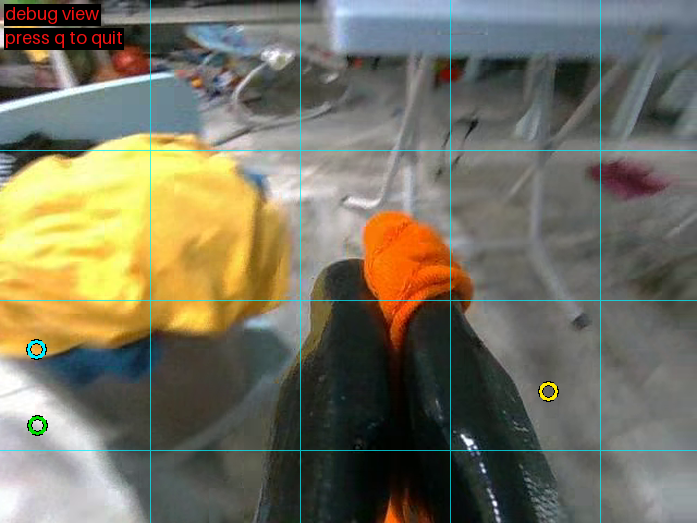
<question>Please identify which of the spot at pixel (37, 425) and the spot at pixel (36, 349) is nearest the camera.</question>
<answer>spot at pixel (36, 349)</answer>
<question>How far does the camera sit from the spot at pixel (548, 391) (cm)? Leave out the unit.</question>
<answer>99.5</answer>
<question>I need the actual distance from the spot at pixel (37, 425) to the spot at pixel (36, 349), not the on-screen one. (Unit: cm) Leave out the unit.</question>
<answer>76.4</answer>
